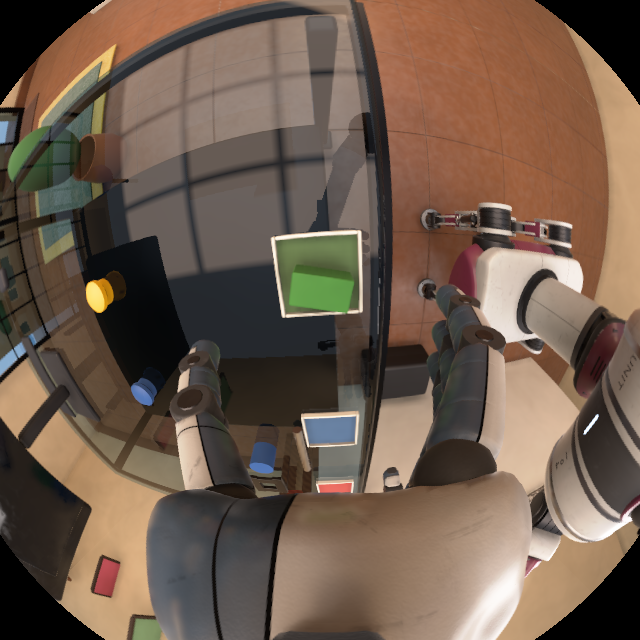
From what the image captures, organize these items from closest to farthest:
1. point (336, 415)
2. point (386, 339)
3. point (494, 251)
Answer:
point (386, 339) → point (336, 415) → point (494, 251)

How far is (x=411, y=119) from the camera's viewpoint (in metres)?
0.663

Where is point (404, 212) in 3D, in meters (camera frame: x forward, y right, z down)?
(0.863, 0.356, -0.453)

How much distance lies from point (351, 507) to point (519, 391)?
5.210ft

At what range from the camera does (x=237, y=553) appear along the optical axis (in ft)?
0.059

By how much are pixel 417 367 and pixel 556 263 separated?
2.463 feet

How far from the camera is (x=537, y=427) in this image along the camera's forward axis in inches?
29.11

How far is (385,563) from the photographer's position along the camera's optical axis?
0.016 metres

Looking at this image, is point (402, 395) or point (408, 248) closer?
point (408, 248)

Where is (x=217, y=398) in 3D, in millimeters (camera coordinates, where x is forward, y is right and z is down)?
(97, -48, 37)

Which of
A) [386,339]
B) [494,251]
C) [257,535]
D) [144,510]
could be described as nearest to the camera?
[257,535]

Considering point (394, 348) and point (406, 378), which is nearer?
point (406, 378)

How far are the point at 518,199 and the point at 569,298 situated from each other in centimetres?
87.9

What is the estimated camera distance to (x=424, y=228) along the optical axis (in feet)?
2.918

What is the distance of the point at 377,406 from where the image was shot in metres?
0.392

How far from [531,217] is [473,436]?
148.1cm

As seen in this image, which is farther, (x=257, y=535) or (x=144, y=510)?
(x=144, y=510)

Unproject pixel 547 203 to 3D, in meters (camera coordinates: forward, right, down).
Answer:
(0.746, 1.308, -0.670)

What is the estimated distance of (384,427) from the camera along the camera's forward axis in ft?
3.240

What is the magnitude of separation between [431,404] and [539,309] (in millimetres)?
833

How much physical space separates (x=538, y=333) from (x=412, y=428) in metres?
0.742

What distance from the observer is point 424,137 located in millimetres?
698

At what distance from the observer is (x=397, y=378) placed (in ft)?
3.392
